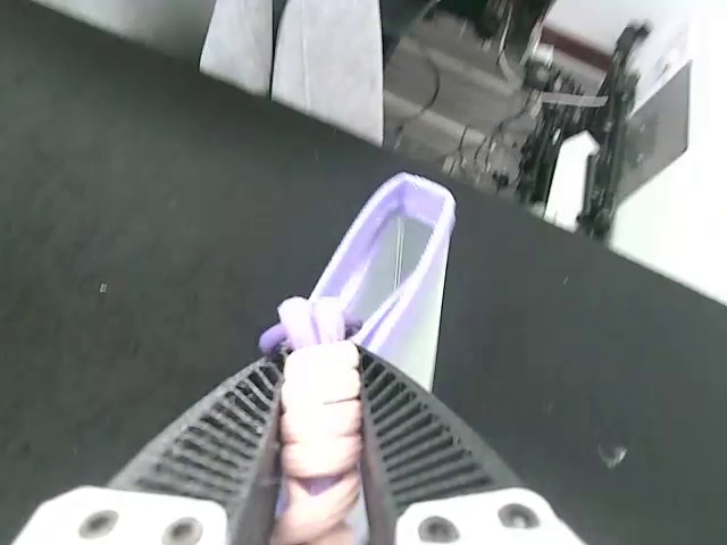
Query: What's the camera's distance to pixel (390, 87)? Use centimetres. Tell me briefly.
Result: The camera is separated from pixel (390, 87) by 119 cm.
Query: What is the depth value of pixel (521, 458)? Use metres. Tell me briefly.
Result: The depth of pixel (521, 458) is 0.36 m.
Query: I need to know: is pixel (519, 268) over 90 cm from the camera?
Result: No.
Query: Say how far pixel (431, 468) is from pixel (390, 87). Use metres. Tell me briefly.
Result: In the real scene, pixel (431, 468) and pixel (390, 87) are separated by 1.19 m, point to point.
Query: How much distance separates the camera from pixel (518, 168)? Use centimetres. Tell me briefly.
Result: The distance from the camera to pixel (518, 168) is 114 cm.
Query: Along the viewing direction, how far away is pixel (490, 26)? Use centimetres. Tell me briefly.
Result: Pixel (490, 26) lies at roughly 120 cm from the camera.
